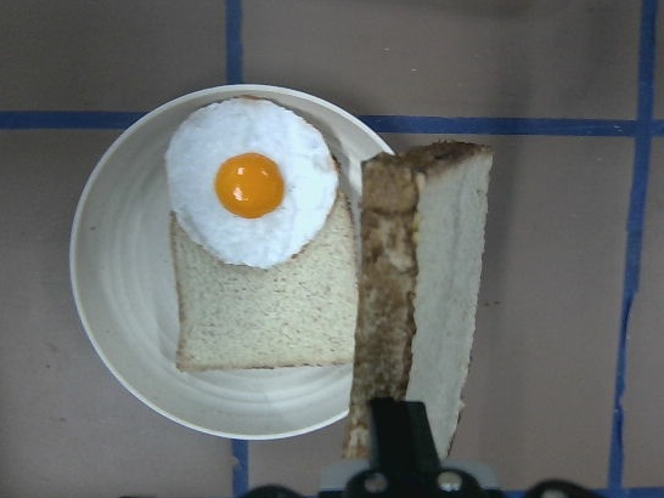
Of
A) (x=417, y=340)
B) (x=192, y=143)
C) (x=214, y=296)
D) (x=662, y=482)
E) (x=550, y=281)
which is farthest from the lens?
(x=662, y=482)

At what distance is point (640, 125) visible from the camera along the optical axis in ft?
1.081

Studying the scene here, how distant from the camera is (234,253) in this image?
0.311 m

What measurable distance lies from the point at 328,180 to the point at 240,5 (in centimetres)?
11.3

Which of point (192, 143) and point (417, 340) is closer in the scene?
point (417, 340)

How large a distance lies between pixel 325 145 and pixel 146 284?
0.437 feet

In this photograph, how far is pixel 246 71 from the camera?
1.058 feet

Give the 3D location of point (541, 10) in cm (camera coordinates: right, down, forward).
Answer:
(12.2, -14.0, 31.8)

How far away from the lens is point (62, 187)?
0.332m

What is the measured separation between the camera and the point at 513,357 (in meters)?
0.352

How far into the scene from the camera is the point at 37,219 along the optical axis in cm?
33.5

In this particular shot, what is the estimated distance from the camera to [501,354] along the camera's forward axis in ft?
1.152

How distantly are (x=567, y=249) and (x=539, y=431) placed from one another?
11.9 centimetres

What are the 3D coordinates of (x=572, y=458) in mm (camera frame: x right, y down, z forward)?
(156, 136, 363)

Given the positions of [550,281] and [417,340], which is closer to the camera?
[417,340]

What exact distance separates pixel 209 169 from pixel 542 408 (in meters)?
0.253

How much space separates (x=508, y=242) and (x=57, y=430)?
299 millimetres

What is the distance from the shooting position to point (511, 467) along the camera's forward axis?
1.192 feet

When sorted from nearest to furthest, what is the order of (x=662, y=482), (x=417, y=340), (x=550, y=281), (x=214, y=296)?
(x=417, y=340), (x=214, y=296), (x=550, y=281), (x=662, y=482)

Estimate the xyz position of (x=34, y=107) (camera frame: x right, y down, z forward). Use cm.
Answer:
(-16.9, -8.1, 32.5)

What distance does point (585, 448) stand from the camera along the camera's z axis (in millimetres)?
362

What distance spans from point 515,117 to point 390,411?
0.769 feet

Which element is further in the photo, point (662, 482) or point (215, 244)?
point (662, 482)
